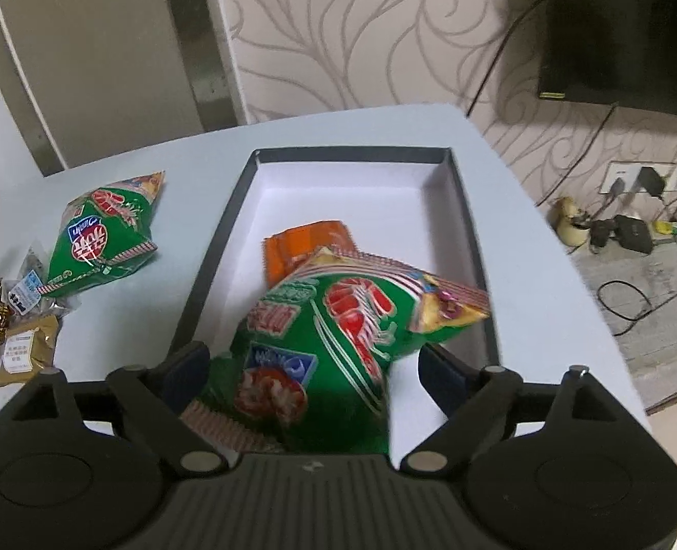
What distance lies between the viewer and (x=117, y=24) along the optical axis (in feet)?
1.251

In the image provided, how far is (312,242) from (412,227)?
90 mm

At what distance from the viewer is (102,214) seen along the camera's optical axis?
265 millimetres

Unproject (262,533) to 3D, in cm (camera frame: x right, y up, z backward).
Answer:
(-1.0, -3.5, -4.2)

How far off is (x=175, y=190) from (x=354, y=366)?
33.6 cm

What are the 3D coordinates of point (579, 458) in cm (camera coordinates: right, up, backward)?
(4.3, -3.3, -5.2)

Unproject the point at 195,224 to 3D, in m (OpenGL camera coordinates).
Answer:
(-0.131, 0.047, -0.335)

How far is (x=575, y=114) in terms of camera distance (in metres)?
0.601

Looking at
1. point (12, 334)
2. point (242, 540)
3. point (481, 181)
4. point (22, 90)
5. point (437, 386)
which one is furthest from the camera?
point (22, 90)

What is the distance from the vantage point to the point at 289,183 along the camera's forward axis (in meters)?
0.344

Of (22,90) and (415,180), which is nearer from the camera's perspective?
(415,180)

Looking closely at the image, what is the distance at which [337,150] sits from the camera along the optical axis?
0.324 m

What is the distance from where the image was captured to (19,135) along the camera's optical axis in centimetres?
48.4

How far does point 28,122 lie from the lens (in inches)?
18.07

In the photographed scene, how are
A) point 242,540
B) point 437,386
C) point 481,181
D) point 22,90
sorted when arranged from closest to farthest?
point 242,540, point 437,386, point 481,181, point 22,90

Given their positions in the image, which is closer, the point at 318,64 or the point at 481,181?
the point at 481,181

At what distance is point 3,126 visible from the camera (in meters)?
0.461

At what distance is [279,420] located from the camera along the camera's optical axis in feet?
0.365

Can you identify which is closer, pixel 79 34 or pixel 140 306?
pixel 140 306

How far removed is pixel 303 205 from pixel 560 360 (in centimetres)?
24.3

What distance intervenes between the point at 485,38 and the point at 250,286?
53.4 cm

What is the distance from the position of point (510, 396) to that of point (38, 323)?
32.9 centimetres

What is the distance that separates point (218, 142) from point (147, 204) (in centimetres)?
16.2
